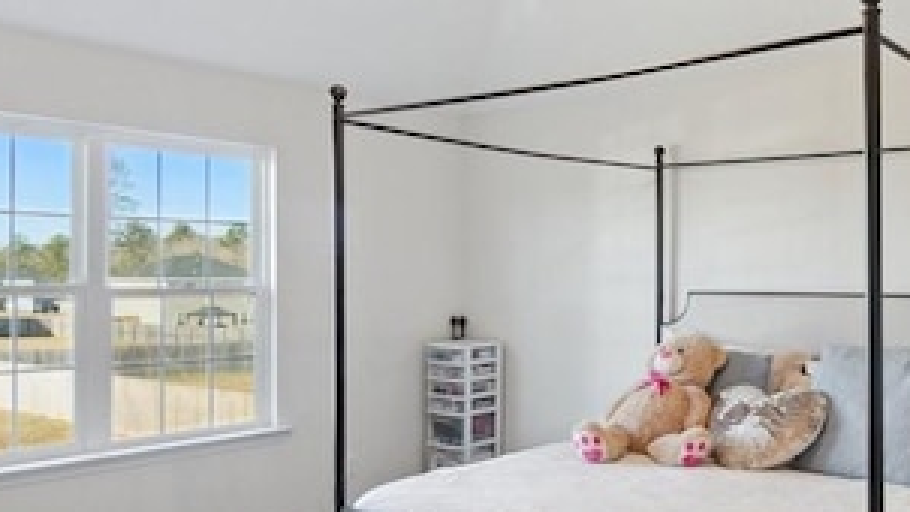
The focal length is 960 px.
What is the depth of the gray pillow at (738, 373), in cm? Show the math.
Endpoints: (714, 379), (771, 379)
Physical span ≈ 23.4 cm
Span in pixels = 771 − 714 = 57 px
Distance from the camera = focal length × physical span ÷ span in pixels = 960 × 23.4 ÷ 57 = 394.1 cm
